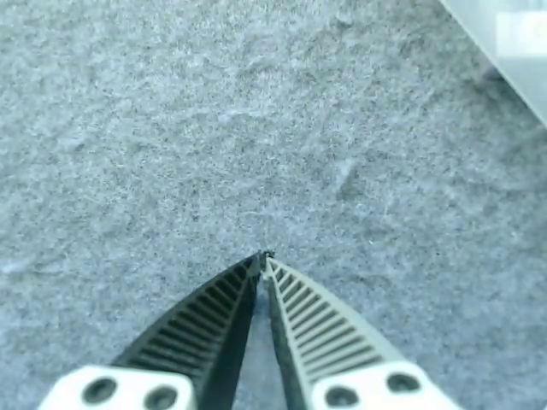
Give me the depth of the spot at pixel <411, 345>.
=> 128 mm
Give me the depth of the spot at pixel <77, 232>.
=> 150 mm
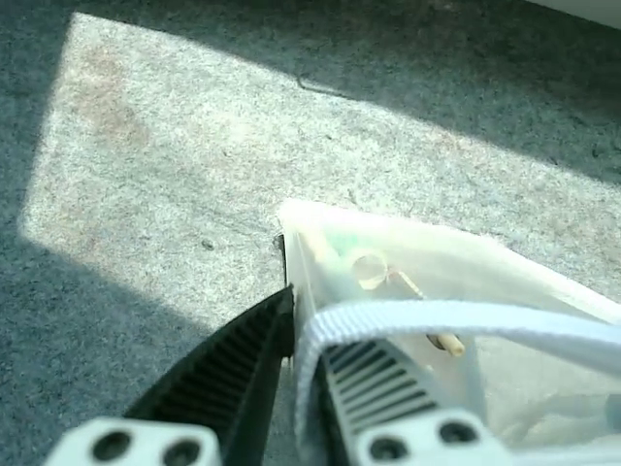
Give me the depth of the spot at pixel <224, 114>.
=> 349 mm
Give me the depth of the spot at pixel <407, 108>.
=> 356 mm
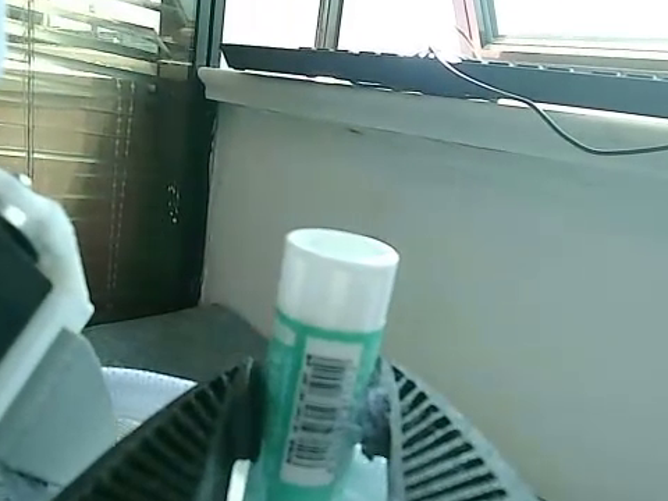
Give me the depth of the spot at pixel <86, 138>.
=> 637 mm
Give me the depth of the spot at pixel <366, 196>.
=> 546 mm
